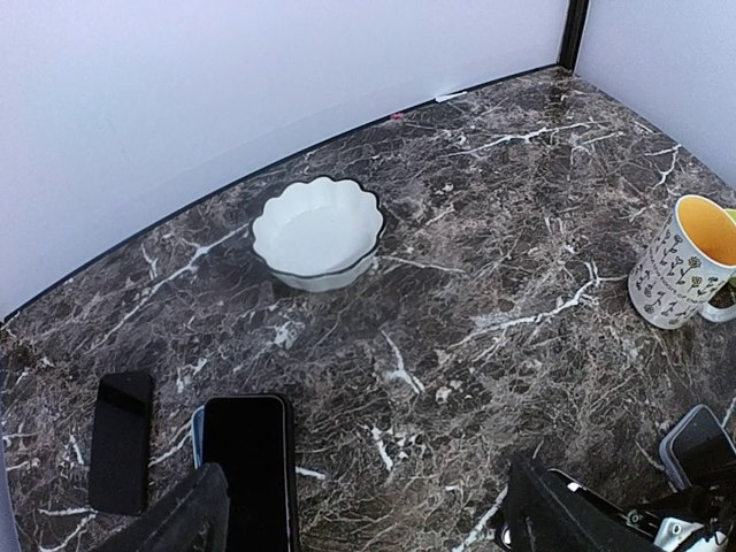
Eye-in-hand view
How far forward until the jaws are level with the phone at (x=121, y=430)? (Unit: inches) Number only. 6.6
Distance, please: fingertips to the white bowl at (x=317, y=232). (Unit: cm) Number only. 35.9
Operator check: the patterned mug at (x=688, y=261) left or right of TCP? right
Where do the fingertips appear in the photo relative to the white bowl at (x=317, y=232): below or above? below
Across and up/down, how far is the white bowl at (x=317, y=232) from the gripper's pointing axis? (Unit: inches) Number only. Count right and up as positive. (-1.9, -1.7)
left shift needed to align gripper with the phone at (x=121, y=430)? yes
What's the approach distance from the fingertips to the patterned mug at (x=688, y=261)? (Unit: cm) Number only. 18.0
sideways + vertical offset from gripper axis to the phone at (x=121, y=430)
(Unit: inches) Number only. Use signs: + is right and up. (-9.4, -7.2)
